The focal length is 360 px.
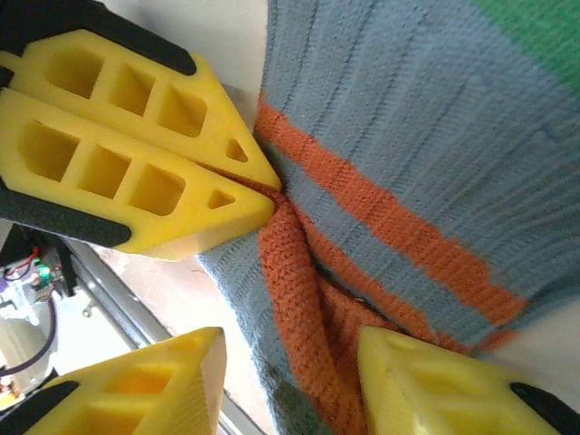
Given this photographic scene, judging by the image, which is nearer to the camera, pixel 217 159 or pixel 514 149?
pixel 514 149

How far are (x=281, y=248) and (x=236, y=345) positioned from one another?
99mm

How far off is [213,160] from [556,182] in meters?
0.070

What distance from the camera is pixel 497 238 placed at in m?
0.070

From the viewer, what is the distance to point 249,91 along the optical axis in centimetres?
10.8

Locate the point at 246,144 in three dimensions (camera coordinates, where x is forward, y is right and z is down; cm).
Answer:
(9.0, -1.1, -1.8)

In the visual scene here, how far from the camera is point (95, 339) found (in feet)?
1.283

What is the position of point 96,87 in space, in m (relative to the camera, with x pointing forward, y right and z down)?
(0.079, -0.043, -0.029)

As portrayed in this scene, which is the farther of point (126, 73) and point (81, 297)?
point (81, 297)

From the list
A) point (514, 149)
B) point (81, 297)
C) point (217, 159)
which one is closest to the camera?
point (514, 149)

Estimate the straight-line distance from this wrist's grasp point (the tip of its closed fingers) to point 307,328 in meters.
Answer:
0.011

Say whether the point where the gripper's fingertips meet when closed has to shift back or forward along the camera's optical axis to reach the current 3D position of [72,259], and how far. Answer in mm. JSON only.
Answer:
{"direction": "forward", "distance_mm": 253}

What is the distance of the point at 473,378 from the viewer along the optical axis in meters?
0.066

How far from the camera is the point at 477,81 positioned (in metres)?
0.063

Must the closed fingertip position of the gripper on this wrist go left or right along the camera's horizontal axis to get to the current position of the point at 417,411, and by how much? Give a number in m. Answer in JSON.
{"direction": "right", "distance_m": 0.019}

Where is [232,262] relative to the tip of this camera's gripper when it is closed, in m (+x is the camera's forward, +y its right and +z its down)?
(0.004, -0.017, -0.021)

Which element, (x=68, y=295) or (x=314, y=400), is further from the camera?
(x=68, y=295)

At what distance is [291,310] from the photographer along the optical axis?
0.284 feet

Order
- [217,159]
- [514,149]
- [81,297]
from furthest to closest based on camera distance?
[81,297], [217,159], [514,149]

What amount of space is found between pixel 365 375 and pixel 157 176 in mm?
70

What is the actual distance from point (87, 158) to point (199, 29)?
63 millimetres

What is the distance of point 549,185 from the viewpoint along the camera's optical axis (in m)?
0.062

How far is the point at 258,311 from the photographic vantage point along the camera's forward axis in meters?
0.092

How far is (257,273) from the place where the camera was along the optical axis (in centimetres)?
9.3

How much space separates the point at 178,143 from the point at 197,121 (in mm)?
14

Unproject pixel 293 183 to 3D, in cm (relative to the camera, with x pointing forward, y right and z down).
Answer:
(9.6, 0.1, -0.9)

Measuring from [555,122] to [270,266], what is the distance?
0.213ft
